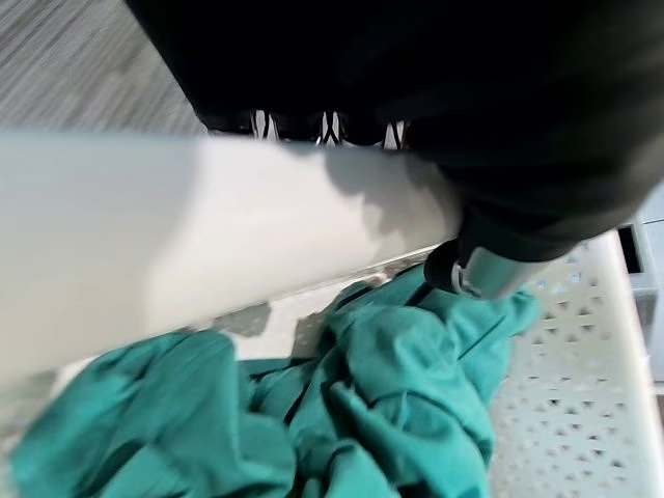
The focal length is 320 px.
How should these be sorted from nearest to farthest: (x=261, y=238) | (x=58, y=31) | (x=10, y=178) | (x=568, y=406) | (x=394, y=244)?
(x=10, y=178)
(x=261, y=238)
(x=394, y=244)
(x=568, y=406)
(x=58, y=31)

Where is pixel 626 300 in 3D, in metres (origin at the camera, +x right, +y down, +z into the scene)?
(0.169, 0.019, 0.191)

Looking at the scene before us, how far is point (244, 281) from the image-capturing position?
67mm

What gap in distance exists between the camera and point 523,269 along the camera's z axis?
0.298 feet

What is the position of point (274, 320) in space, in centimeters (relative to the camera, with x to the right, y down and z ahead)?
(-4.3, 3.5, 21.7)

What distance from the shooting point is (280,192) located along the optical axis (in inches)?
2.69

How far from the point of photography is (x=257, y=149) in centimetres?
6.7

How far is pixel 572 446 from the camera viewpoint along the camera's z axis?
22.3cm

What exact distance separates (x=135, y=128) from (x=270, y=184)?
2.327ft

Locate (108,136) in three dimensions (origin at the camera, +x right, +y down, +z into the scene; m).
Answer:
(-0.036, -0.021, 0.052)

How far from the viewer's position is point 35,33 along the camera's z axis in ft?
1.714

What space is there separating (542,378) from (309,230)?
0.768 ft

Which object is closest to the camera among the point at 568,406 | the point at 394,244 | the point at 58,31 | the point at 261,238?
the point at 261,238

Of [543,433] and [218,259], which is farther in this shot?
[543,433]

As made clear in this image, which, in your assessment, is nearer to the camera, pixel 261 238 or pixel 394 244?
pixel 261 238

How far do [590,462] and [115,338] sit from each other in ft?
0.940

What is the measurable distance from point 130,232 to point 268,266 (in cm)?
2.5

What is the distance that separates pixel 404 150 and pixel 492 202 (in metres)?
0.029

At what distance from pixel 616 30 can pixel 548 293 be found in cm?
20.9

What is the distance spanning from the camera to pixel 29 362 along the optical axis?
0.049m

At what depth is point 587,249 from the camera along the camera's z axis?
19.5 centimetres

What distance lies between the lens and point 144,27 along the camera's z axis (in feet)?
0.185

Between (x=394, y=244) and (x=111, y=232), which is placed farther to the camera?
(x=394, y=244)
